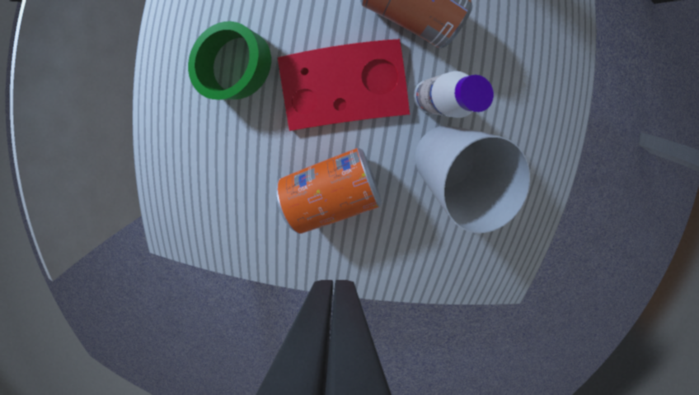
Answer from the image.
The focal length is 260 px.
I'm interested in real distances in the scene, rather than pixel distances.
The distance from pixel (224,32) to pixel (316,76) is 13 cm.
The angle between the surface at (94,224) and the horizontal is 90°.
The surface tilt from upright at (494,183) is 2°.
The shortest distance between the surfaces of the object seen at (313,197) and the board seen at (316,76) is 3 cm.
